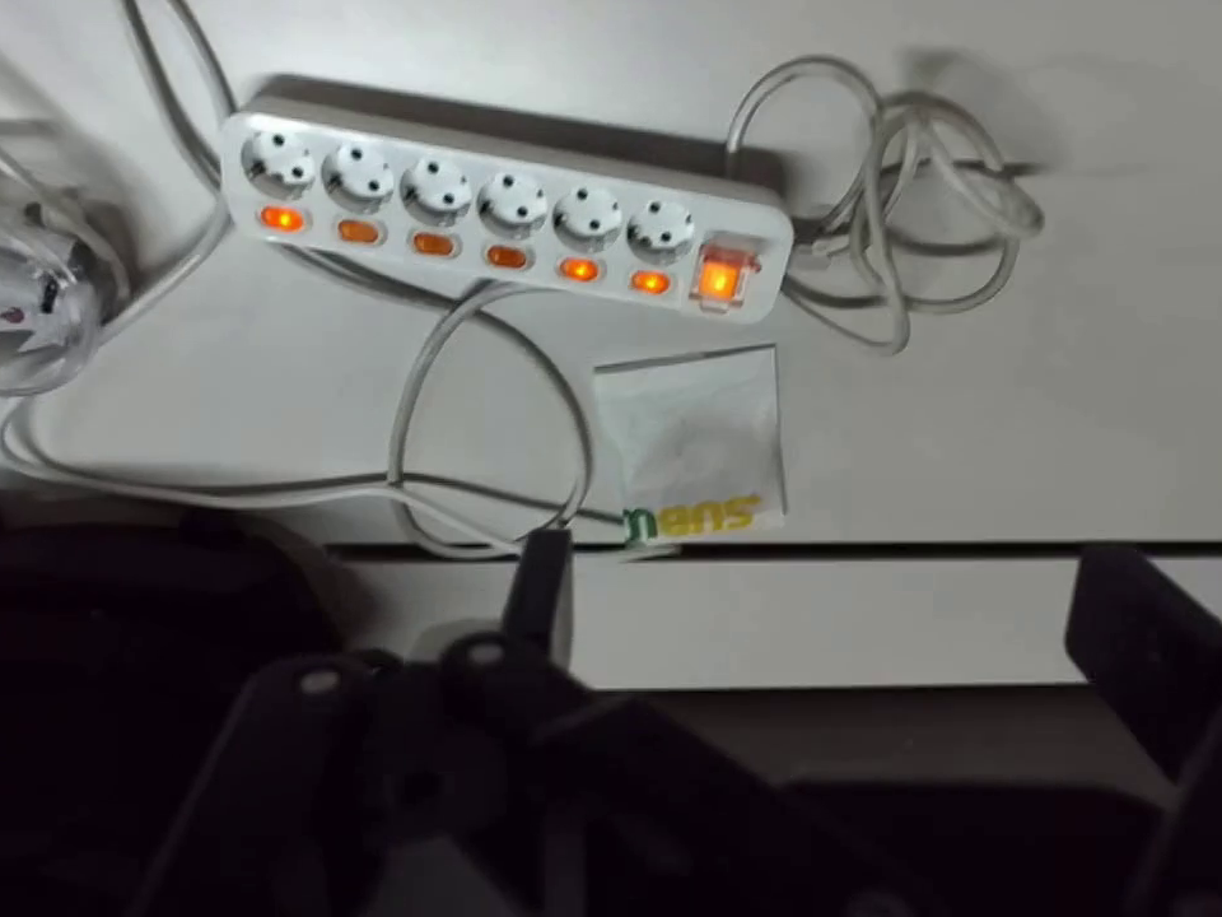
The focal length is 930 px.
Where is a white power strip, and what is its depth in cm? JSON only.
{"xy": [474, 209], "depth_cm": 51.8}
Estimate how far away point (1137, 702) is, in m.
0.140
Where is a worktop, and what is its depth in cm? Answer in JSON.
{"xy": [1169, 381], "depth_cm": 66.8}
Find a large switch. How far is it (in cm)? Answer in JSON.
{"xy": [719, 279], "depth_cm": 54.2}
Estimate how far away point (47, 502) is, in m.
0.667
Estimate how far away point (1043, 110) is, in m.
0.548
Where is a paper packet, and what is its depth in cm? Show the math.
Pixel: (691, 441)
Endpoints: (598, 456), (780, 435)
Span in the image = sqrt((780 - 598)^2 + (456 - 435)^2) = 183 px
Physical span ≈ 13.2 cm
Distance = focal length * physical span / span in the image = 930 * 13.2 / 183 = 67.1 cm
